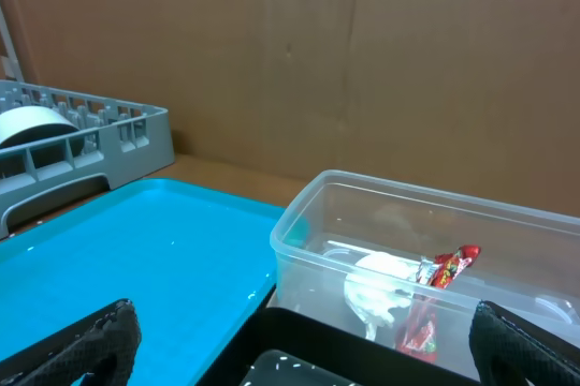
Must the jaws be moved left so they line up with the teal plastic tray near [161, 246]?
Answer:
yes
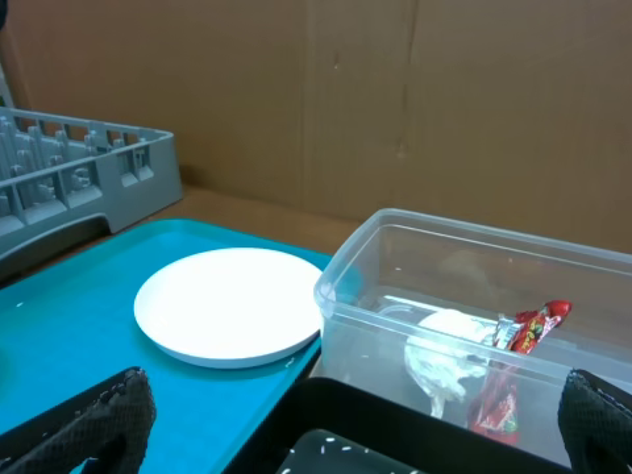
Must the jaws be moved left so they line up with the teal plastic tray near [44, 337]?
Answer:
yes
